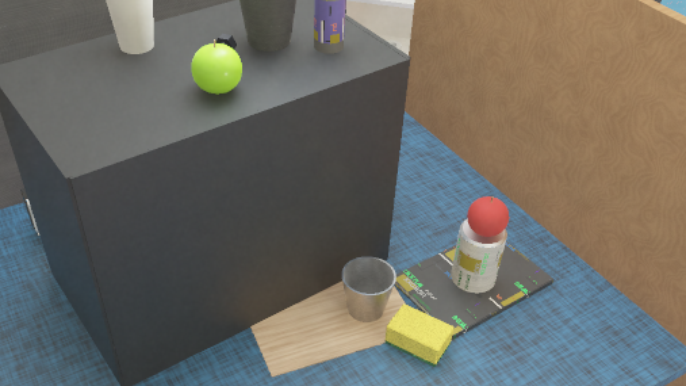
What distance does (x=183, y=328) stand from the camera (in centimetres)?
107.0

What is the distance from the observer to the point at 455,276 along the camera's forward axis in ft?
4.034

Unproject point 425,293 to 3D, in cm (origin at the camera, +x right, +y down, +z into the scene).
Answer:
(13.6, 16.4, 122.4)

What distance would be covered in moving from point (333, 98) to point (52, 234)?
45.2cm

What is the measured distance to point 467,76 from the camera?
1565 mm

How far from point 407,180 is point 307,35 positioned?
46.2 cm

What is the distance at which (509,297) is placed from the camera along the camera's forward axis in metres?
1.225

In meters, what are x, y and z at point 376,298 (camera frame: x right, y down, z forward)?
(0.052, 0.161, 1.133)

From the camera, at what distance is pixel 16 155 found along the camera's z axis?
3.486 ft

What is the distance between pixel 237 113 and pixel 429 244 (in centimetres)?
52.4

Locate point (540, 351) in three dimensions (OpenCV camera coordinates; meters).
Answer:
(0.306, 0.245, 1.153)

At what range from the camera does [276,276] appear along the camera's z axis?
3.731 feet

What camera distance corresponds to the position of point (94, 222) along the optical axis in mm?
874

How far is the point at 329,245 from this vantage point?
1176 mm

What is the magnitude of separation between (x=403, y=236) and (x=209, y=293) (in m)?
0.419

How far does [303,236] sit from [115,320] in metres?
0.301

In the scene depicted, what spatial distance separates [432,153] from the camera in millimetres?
1546
